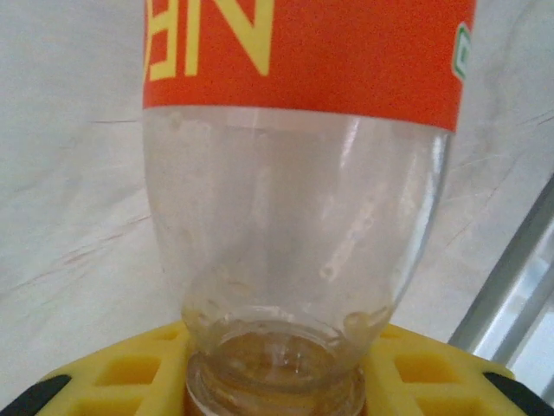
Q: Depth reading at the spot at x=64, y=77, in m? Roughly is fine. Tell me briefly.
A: The camera depth at the spot at x=64, y=77 is 0.11 meters.
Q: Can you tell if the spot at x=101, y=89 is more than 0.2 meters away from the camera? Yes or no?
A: no
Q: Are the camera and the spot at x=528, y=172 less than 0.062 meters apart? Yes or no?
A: no
